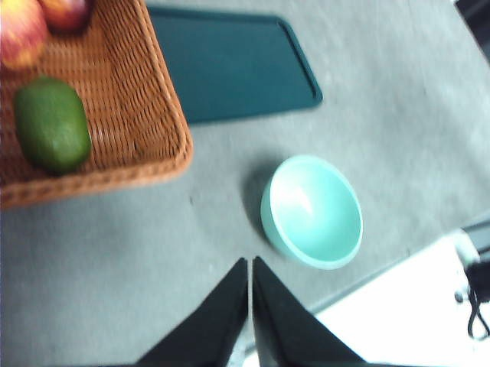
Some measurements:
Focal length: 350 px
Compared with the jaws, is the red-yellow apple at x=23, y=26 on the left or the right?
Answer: left
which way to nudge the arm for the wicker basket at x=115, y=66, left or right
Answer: left
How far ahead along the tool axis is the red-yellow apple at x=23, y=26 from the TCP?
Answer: 18.9cm
